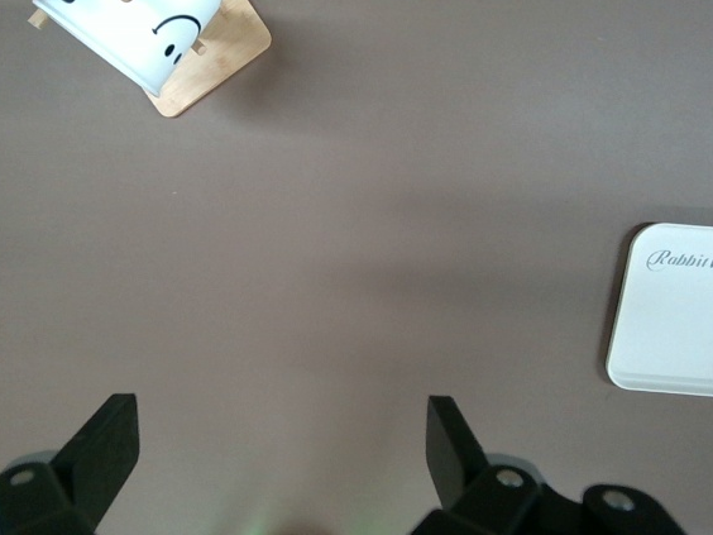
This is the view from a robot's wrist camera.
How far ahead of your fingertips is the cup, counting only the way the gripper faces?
Roughly 0.159 metres.

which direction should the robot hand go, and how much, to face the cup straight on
0.096 metres left, 0.176 metres up.

